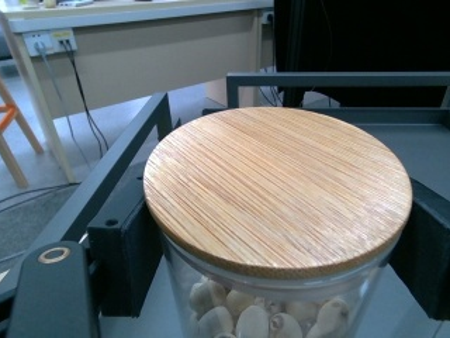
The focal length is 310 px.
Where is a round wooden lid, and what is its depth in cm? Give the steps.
Position in the image: (277, 189)
Edges: (145, 192), (411, 192)
Span in pixels = 411 - 145 = 266 px
Real span ≈ 6.1 cm
Depth = focal length * real span / span in pixels = 310 * 6.1 / 266 = 7.1 cm
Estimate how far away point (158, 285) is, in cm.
16.7
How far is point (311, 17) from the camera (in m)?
1.327
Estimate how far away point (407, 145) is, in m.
0.284
